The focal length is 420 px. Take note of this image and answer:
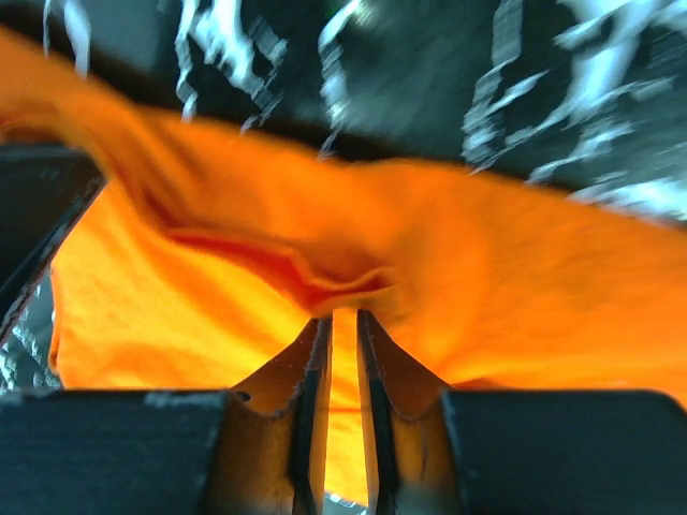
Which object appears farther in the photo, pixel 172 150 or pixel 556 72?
pixel 172 150

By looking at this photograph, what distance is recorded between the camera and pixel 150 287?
0.180m

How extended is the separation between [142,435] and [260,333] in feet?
0.475

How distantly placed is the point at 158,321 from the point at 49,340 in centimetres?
13.7

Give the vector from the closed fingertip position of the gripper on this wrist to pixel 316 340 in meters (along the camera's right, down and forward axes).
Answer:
(-0.007, 0.001, -0.038)

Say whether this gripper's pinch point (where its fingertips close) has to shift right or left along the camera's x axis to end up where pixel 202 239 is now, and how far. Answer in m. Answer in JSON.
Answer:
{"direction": "left", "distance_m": 0.051}

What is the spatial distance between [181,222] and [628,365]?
0.515 ft

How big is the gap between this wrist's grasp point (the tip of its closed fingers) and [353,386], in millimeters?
38

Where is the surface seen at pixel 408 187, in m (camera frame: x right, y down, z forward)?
(0.018, -0.022, 0.125)

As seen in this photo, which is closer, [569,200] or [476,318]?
[569,200]

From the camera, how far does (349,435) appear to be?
0.187 meters

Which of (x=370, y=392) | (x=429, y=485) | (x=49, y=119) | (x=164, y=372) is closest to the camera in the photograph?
(x=429, y=485)

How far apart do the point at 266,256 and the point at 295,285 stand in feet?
0.047

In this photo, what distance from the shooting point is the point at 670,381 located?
132mm

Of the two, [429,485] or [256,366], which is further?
[256,366]

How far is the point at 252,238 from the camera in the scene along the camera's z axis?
14.8 centimetres

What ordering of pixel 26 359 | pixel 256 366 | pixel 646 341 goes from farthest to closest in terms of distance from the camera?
pixel 26 359, pixel 256 366, pixel 646 341

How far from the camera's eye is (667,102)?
0.099 metres

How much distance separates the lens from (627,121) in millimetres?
104

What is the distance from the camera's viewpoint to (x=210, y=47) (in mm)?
129

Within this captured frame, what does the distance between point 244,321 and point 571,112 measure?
0.136 meters

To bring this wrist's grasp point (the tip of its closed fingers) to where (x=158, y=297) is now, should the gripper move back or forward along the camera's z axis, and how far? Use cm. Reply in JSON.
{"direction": "forward", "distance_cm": 3.3}

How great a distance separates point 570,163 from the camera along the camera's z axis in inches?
4.46

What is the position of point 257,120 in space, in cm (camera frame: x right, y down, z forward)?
(-3.0, -4.6, 13.7)

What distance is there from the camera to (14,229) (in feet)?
0.394

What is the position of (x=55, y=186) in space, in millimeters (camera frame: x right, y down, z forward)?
(-91, -24, 129)

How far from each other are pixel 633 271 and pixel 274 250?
0.110 m
